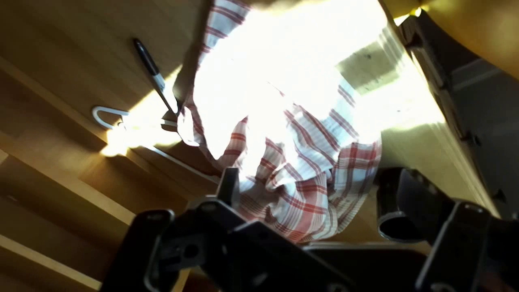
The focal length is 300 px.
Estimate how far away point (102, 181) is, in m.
0.549
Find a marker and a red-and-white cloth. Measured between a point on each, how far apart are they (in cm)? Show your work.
Marker: at (166, 93), depth: about 43.1 cm
Red-and-white cloth: at (271, 120), depth: about 40.1 cm
Gap in the image plane: about 15.5 cm
Depth gap = 43.1 - 40.1 = 3.0 cm
Straight-line distance = sqrt(gap in the image plane^2 + depth gap^2) = sqrt(15.5^2 + 3.0^2) = 15.8 cm
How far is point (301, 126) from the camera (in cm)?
39.4
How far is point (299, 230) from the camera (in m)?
0.380
